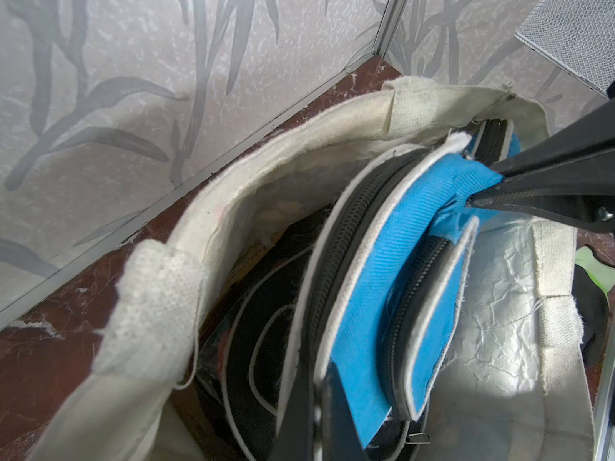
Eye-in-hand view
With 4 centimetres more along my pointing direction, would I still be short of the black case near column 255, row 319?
yep
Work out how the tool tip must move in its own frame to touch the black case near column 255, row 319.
The TCP reaches the black case near column 255, row 319 after a tool-frame translation of 57 millimetres to the left, 84 millimetres down and 111 millimetres forward.
